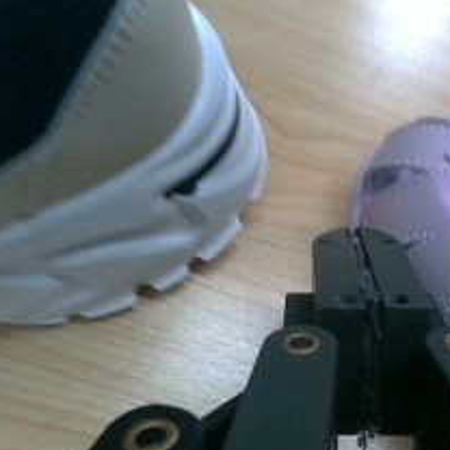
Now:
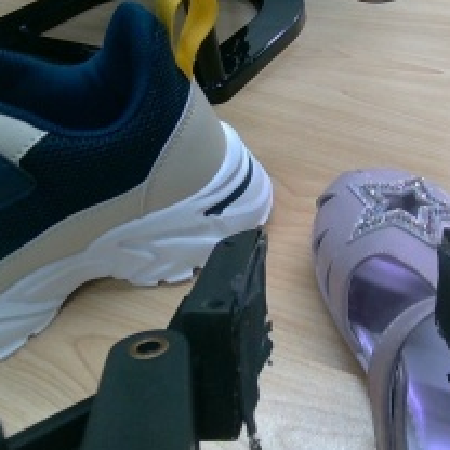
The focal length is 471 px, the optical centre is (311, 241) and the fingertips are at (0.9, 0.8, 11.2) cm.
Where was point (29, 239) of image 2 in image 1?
out of view
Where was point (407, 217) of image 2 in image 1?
out of view
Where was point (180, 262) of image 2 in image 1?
[115, 284]
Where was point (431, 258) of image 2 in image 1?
out of view
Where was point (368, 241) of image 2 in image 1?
out of view
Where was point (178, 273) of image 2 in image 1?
[109, 301]
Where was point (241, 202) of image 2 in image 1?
[228, 167]
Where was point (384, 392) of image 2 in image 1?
out of view
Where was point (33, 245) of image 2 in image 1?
out of view
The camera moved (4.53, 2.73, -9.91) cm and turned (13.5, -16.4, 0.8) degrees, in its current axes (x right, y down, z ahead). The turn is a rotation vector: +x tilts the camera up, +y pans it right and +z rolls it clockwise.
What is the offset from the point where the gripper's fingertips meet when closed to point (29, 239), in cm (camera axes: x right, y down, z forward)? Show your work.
Same point in image 1: out of view, so can't triangulate
Depth ≈ 17.6 cm
Right of the camera = (x − centre x) × depth / focal length = (29 − 311) × 17.6 / 471 = -10.5 cm
Down from the camera = (y − centre y) × depth / focal length = (239 − 241) × 17.6 / 471 = -0.1 cm
From the fingertips = (right, down, depth) − fingertips = (-10.5, -0.1, 17.6) − (0.9, 0.8, 11.2) = (-11.4, -0.9, 6.4) cm
Between the fingers? no
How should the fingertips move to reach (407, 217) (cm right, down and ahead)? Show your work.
Same point in image 1: out of view, so can't triangulate
Depth ≈ 17.0 cm
Right of the camera = (x − centre x) × depth / focal length = (407 − 311) × 17.0 / 471 = 3.5 cm
Down from the camera = (y − centre y) × depth / focal length = (217 − 241) × 17.0 / 471 = -0.9 cm
From the fingertips = (right, down, depth) − fingertips = (3.5, -0.9, 17.0) − (0.9, 0.8, 11.2) = (2.6, -1.7, 5.8) cm
Between the fingers? no
